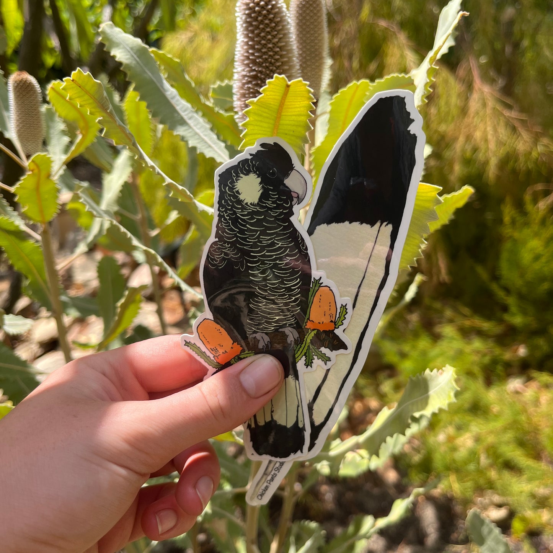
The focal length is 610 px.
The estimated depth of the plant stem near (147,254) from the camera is 63.8 cm.
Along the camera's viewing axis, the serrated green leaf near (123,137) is 42.6 cm out.
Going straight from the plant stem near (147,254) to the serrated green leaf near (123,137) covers 22.6 cm.
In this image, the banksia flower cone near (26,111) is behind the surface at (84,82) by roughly 11.4 cm.
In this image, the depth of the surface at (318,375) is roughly 44.3 cm.
